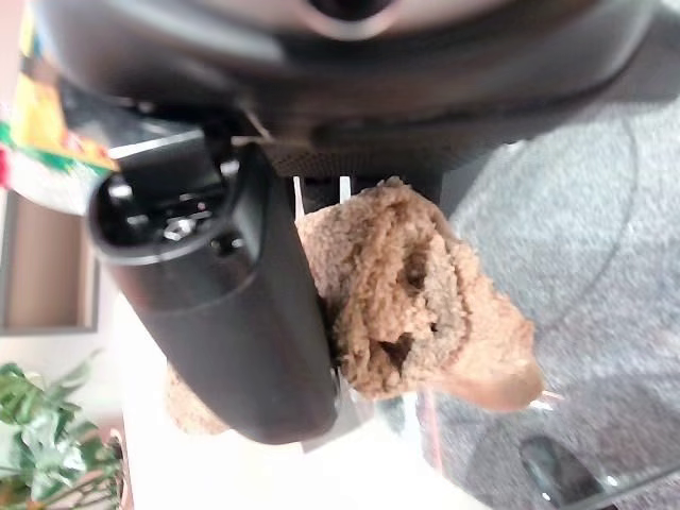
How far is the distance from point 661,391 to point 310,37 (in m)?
0.586

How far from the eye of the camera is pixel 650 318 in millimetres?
421

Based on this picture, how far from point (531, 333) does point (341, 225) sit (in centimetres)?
7.0

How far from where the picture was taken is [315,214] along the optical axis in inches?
3.57

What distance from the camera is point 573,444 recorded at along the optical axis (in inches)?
17.95

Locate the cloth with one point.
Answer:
(419,296)

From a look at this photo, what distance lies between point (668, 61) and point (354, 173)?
0.411 ft

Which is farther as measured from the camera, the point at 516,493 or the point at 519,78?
the point at 516,493

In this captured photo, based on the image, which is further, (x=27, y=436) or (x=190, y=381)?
(x=27, y=436)

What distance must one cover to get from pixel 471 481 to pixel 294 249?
0.628 metres

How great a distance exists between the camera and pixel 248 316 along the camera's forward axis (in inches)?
2.60

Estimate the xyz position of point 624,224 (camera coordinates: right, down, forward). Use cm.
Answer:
(39.8, -5.4, 44.9)

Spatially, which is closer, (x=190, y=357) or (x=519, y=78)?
(x=519, y=78)

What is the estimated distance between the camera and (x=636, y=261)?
437mm

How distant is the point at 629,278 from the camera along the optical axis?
44.0 centimetres

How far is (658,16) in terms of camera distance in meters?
0.071

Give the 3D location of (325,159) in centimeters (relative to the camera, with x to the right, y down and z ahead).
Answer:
(-0.3, -2.3, 7.1)

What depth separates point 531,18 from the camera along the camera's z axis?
4.2 cm
